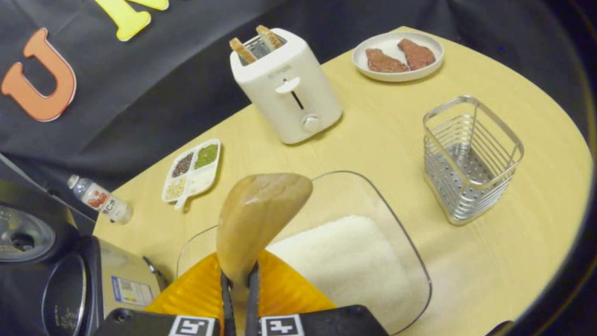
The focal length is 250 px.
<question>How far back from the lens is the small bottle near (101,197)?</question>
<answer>I'd say 39.0 centimeters.</answer>
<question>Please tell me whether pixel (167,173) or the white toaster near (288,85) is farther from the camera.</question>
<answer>Pixel (167,173), I'd say.</answer>
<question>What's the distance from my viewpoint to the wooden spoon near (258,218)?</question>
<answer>8.9 centimeters.</answer>
